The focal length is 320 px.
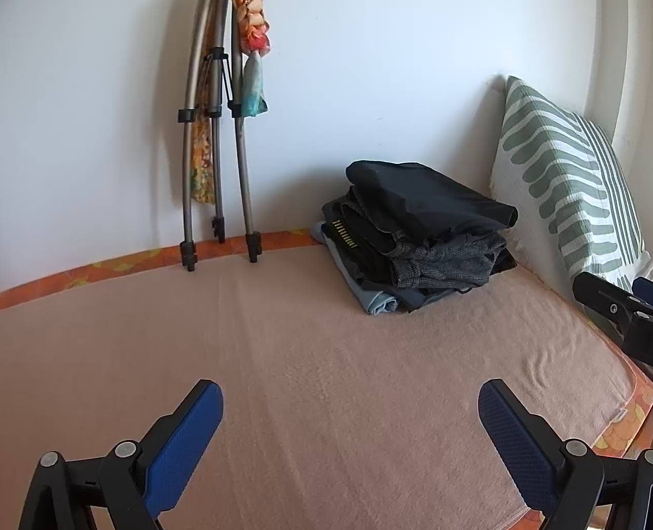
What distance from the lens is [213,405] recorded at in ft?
0.32

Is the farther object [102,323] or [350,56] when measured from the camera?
[350,56]

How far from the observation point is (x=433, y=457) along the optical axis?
25.4cm

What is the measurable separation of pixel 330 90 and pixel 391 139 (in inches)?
6.55

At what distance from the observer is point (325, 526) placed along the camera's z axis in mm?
195

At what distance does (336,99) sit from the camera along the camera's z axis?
526mm

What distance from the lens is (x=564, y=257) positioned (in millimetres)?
534

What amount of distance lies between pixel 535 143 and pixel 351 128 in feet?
1.37

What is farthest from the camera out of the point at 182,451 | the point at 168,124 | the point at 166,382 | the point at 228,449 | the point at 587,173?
the point at 587,173

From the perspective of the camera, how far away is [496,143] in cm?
69.0

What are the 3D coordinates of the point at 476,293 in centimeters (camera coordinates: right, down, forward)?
(25.4, 4.5, 49.4)

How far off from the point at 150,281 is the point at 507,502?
572 millimetres

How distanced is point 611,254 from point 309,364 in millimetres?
757

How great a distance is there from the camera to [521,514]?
0.18 meters

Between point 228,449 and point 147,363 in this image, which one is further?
point 147,363

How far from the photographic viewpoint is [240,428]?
0.898ft

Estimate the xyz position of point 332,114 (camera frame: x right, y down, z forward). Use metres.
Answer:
(0.007, -0.280, 0.542)

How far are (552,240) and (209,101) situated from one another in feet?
2.31

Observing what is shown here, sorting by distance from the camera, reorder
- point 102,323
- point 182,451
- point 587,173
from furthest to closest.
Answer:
point 587,173 > point 102,323 > point 182,451

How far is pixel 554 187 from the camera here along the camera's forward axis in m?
0.54

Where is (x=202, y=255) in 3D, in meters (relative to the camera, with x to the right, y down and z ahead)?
(-0.224, -0.021, 0.543)

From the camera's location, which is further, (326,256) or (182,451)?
(326,256)

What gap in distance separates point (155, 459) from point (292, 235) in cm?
57.4
